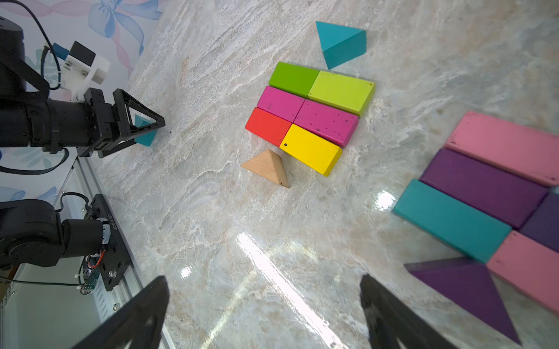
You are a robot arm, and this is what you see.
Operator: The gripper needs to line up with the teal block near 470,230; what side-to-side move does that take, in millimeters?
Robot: The left/right gap between the gripper fingers and the teal block near 470,230 measures 144 mm right.
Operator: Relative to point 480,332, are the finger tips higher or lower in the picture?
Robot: In the picture, the finger tips appear higher than point 480,332.
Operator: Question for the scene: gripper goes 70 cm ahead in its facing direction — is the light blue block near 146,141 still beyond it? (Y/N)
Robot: N
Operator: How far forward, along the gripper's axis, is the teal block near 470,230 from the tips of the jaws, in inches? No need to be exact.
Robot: The approach-axis offset between the TCP and the teal block near 470,230 is 2 in.
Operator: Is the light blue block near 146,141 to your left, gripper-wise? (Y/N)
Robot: Y
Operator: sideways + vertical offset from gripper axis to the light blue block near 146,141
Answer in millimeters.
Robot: To line the gripper up with the light blue block near 146,141 in its own frame, it should move 233 mm left and 26 mm down.
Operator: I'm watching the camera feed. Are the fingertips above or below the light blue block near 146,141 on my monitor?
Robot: The fingertips appear below the light blue block near 146,141 in the picture.
